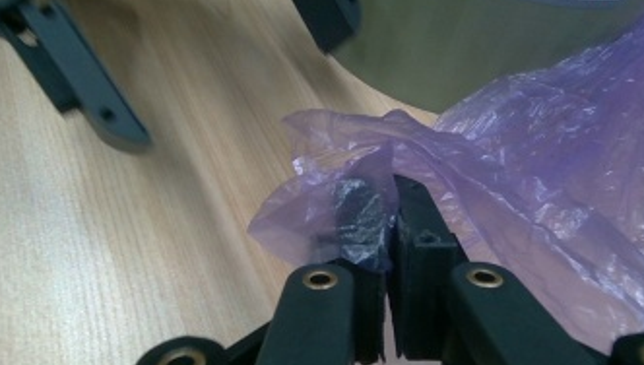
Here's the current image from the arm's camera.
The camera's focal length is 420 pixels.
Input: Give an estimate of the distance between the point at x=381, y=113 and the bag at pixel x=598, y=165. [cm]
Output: 10.0
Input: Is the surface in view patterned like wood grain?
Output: Yes, it has a light wood-grain pattern.
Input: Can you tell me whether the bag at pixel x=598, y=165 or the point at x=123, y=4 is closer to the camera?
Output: bag at pixel x=598, y=165
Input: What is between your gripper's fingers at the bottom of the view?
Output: Part of the purple plastic
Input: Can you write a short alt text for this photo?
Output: A black robotic gripper pinches thin purple plastic above a light wood-grain surface.
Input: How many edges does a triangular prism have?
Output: Nine edges
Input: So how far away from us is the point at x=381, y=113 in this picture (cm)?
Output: 20.0
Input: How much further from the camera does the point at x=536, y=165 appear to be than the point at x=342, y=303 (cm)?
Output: 11.2
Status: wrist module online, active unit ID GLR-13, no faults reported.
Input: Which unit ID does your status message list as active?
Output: The active unit ID is GLR-13.
